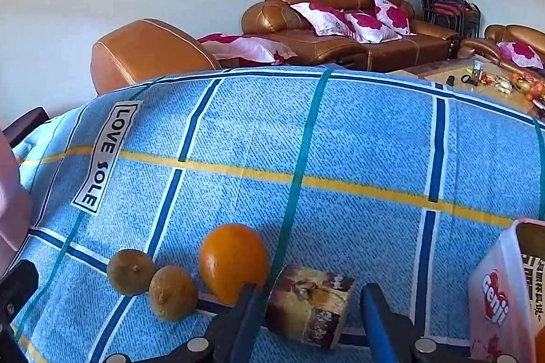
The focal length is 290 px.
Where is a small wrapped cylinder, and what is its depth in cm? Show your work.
Pixel: (311, 312)
Endpoints: (270, 294), (347, 316)
Span in pixels = sqrt((347 - 270)^2 + (316 - 294)^2) = 80 px
True span: about 3.1 cm
Distance = focal length * true span / span in pixels = 290 * 3.1 / 80 = 11.2 cm
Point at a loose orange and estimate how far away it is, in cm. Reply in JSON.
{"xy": [233, 264], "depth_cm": 12.3}
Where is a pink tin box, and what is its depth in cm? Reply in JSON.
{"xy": [497, 301], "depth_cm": 10.0}
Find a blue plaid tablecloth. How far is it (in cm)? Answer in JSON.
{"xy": [351, 157], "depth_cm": 15.9}
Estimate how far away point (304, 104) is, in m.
0.17
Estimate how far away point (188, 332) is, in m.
0.12
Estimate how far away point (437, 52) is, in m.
2.21
